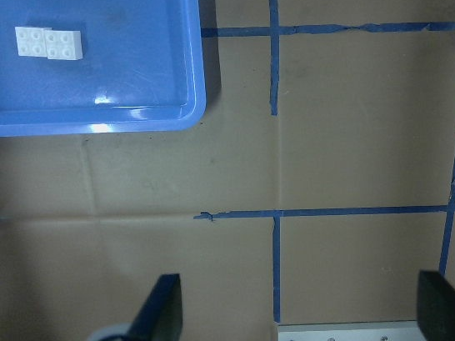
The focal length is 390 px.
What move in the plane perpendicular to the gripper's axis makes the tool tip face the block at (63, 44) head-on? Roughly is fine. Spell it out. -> twenty-four centimetres left and thirteen centimetres up
